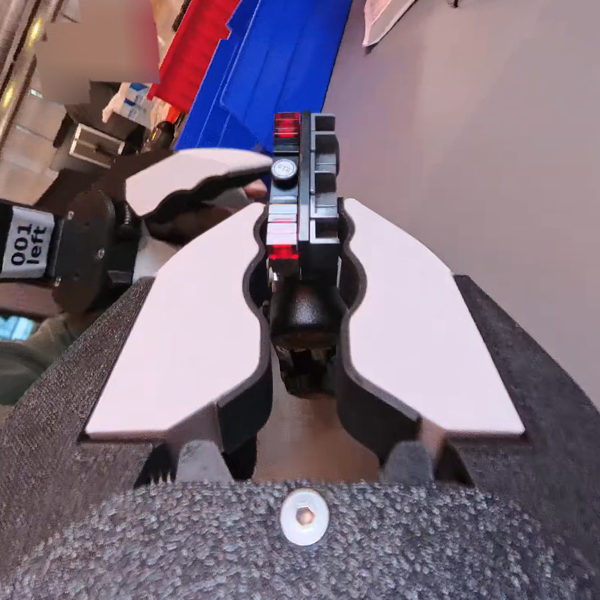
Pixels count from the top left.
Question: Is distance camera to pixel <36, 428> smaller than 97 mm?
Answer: yes

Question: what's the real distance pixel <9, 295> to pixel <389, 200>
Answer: 79.9 cm

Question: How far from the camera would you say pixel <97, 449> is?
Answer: 6.6 cm

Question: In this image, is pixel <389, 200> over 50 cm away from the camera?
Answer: no

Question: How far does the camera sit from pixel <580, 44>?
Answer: 16.5 cm

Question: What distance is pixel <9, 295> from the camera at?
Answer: 77.8 cm

